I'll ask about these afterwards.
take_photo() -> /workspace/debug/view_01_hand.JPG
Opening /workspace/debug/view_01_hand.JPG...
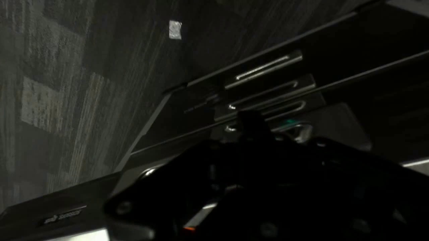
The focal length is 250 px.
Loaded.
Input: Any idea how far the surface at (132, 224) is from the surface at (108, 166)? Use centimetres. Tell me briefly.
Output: Estimated: 147.4 cm.
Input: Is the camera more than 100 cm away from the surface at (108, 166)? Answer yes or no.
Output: Yes.
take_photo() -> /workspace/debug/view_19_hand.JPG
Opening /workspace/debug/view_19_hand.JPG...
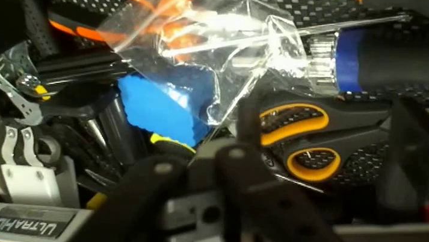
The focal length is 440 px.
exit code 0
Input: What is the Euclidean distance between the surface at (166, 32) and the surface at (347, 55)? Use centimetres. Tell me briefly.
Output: Roughly 11.6 cm.
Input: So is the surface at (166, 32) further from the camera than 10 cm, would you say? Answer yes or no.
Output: Yes.
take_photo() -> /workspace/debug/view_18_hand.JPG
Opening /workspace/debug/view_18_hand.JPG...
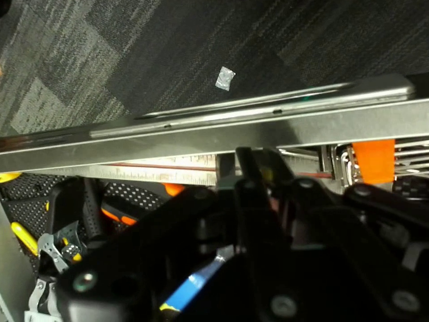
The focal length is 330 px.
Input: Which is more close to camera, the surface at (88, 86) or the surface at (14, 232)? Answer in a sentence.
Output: That would be the surface at (14, 232).
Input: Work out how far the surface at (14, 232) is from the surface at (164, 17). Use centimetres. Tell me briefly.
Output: About 93.8 cm, straight-line.
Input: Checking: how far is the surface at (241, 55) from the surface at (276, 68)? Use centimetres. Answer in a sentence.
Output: It comes to 12.3 cm.
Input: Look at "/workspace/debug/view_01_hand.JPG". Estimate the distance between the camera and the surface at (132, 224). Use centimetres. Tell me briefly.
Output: Roughly 7.7 cm.
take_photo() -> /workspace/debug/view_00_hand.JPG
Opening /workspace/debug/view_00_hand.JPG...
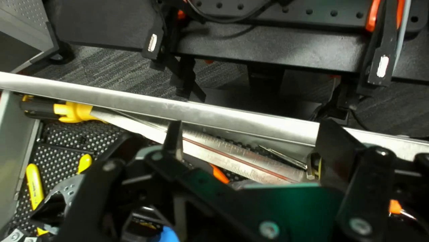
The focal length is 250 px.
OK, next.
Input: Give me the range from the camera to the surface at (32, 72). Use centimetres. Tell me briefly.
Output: About 144.9 cm from the camera.
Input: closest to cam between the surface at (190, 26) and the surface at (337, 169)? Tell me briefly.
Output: The surface at (337, 169).
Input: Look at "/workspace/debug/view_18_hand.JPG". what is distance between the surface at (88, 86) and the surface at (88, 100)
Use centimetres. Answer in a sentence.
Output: I'd say 5.6 cm.
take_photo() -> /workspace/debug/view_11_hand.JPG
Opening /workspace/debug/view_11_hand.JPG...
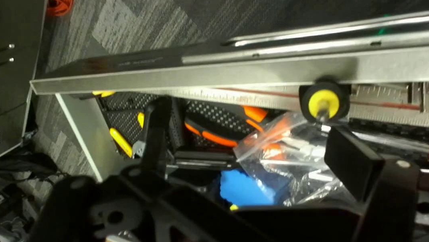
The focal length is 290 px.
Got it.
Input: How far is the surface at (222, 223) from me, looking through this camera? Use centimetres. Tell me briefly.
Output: 7.9 cm from the camera.
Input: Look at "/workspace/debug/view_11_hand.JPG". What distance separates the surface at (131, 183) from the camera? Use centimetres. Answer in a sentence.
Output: It's about 10.4 cm away.
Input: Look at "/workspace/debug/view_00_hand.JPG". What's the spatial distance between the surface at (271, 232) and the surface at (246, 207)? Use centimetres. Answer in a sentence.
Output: I'd say 1.1 cm.
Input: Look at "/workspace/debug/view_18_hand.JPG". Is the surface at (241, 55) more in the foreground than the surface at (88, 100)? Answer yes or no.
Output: Yes.
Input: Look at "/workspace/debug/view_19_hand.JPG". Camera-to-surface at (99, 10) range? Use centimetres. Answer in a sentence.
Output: That's 32.5 cm.
